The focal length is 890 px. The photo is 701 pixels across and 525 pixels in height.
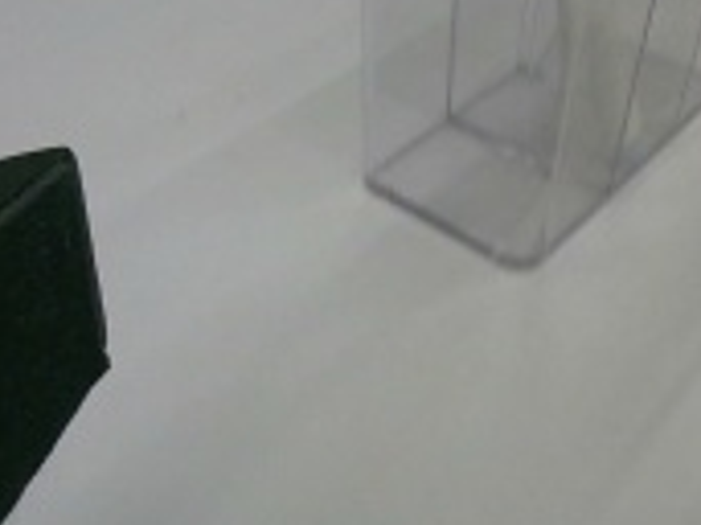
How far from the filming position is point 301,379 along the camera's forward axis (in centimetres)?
21.0

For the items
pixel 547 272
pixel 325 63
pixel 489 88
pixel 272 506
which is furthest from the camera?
pixel 325 63

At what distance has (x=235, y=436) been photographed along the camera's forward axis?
7.85 inches

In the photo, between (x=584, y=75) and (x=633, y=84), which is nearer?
(x=584, y=75)

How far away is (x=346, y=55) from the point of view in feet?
1.036

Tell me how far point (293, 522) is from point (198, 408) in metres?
0.037

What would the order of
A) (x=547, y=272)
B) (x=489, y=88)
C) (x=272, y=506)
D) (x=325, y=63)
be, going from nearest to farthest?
(x=272, y=506), (x=489, y=88), (x=547, y=272), (x=325, y=63)

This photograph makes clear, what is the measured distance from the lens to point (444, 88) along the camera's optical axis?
218 millimetres

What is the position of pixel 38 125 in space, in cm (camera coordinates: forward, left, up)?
(28.7, 9.5, 4.3)

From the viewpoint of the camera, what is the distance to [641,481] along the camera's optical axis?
186 mm

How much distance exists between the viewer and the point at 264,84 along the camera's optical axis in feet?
0.990

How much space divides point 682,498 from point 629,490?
0.011 meters

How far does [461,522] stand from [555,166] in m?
0.087

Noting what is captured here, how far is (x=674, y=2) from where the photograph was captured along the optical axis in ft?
0.721

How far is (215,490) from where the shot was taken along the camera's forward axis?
19.0cm

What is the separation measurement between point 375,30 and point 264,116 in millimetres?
76

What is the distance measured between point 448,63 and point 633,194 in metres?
0.079

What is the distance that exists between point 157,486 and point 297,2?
0.699 ft

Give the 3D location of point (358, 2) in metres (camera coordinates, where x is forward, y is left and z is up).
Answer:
(0.345, -0.004, 0.102)

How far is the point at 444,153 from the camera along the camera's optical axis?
0.760ft

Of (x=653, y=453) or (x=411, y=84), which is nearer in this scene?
(x=653, y=453)

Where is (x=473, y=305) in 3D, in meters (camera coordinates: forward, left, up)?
(0.225, -0.032, -0.011)

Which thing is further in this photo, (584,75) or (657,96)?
(657,96)
